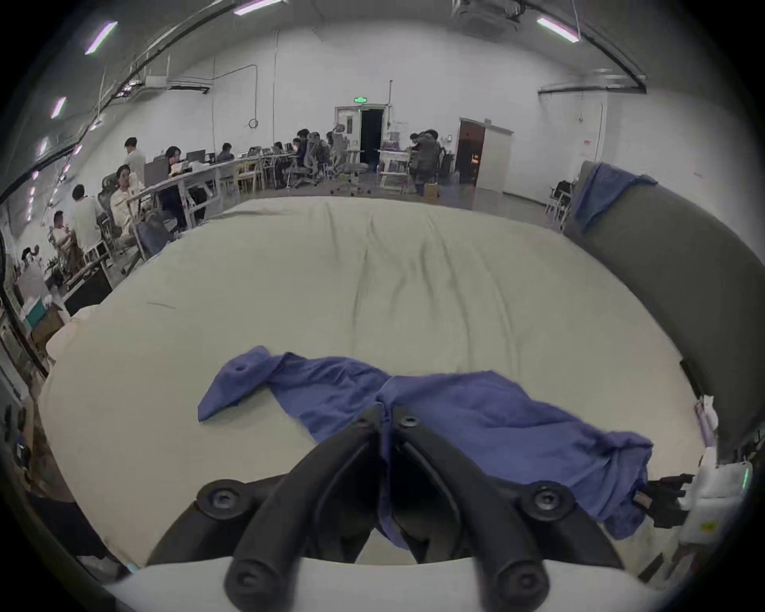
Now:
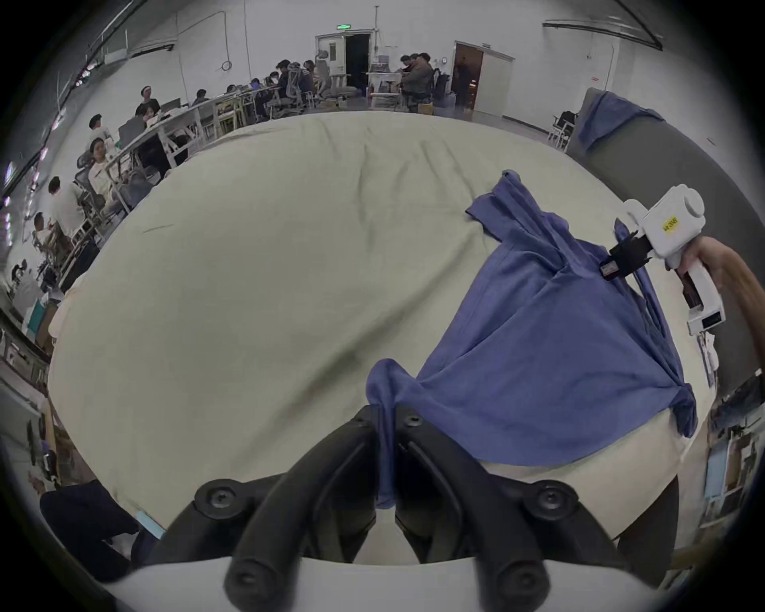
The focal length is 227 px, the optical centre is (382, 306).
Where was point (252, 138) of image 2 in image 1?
[260, 218]
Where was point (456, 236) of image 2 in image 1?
[441, 375]
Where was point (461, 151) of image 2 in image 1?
[459, 256]
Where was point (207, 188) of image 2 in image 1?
[213, 273]
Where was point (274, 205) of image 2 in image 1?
[272, 320]
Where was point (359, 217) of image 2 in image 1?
[350, 350]
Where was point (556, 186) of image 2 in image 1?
[551, 285]
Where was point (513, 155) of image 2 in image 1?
[510, 253]
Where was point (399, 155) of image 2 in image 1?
[397, 265]
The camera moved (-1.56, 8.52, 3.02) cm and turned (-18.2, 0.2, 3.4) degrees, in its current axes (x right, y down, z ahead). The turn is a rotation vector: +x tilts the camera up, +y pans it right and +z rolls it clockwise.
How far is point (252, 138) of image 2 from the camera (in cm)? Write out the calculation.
Same point in image 1: (260, 218)
Lens distortion: too large to triangulate
Estimated depth ≈ 60.1 cm
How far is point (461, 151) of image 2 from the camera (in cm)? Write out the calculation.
Same point in image 1: (459, 256)
Lens distortion: too large to triangulate
Estimated depth ≈ 49.2 cm
